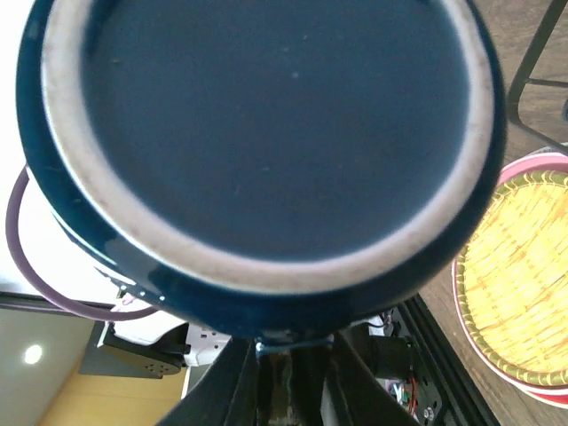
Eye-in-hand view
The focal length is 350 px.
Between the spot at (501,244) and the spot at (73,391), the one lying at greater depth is the spot at (73,391).
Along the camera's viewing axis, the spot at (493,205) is 13.9 inches out.
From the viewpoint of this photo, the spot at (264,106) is 2.1 inches away.
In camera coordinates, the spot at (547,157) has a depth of 11.5 inches.
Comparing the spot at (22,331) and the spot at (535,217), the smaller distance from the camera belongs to the spot at (535,217).
